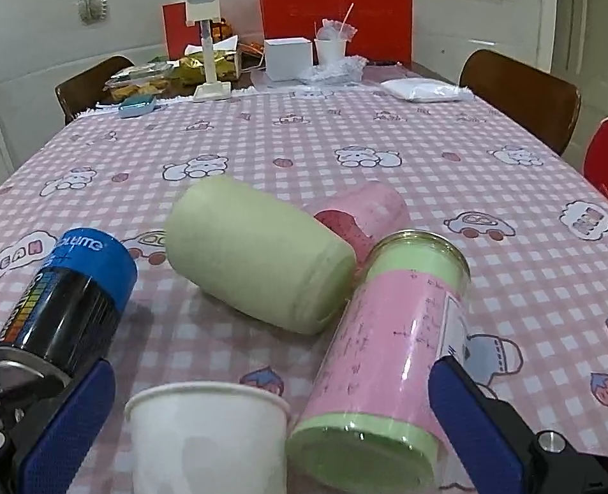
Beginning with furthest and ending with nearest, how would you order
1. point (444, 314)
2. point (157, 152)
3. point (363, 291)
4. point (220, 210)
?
point (157, 152) → point (220, 210) → point (363, 291) → point (444, 314)

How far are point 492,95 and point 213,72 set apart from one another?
63.9 cm

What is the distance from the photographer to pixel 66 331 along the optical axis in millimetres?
175

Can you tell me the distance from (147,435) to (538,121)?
33.15 inches

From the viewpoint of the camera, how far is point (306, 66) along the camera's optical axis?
0.803 m

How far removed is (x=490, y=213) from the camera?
363mm

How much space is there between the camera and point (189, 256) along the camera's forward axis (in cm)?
23.9

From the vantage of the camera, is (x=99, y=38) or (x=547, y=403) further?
(x=99, y=38)

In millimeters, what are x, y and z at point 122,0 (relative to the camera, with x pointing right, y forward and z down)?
(-557, 980, -791)

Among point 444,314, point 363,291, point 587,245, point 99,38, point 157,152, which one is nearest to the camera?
point 444,314

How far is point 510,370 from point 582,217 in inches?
9.98

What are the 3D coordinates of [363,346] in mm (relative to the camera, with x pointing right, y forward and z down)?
(26, 162, 42)

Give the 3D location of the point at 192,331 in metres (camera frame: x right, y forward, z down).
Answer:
(-0.073, 0.251, 0.056)

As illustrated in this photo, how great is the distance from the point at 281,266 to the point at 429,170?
293 mm

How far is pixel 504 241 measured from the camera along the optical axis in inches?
12.81

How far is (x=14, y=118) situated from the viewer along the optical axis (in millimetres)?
1143

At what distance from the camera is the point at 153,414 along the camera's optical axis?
0.431 feet

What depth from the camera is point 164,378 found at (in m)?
0.220

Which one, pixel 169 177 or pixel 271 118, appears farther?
pixel 271 118

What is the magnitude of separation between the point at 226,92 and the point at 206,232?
1.906ft

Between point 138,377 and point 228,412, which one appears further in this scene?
point 138,377

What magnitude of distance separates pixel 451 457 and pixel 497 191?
0.314 meters

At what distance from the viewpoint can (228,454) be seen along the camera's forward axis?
0.125m
